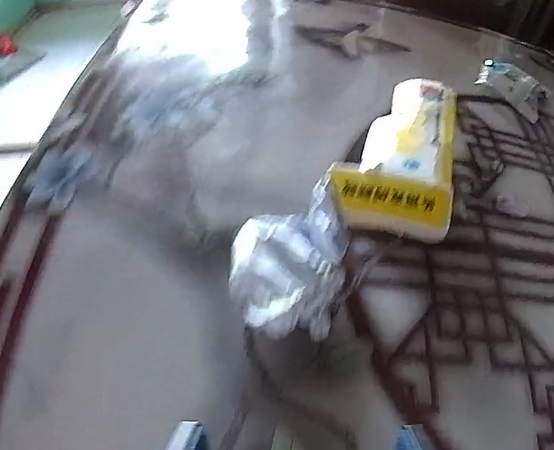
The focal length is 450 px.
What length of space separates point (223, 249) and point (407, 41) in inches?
14.68

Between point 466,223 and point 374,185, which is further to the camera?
point 466,223

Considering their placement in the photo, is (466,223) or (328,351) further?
(466,223)

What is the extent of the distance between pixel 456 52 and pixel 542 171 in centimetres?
21.0

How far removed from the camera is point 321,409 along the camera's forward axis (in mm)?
210

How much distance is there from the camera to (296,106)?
1.219 ft

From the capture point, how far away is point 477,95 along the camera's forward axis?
426 mm

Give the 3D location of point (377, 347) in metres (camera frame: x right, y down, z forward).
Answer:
(0.056, 0.066, 0.235)

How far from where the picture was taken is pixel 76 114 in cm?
35.3

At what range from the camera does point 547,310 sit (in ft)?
0.854

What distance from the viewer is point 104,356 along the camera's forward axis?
0.220 meters

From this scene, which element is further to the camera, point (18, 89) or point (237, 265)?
point (18, 89)

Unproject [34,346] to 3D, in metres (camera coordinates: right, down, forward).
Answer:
(-0.138, 0.062, 0.220)

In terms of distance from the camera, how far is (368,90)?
0.400 m

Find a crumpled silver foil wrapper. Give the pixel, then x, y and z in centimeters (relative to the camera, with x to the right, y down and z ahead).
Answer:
[286,270], at (0.5, 2.1, 20.6)

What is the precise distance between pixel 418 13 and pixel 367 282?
473 millimetres

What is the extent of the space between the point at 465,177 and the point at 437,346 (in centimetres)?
15.8

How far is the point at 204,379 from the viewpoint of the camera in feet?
0.710
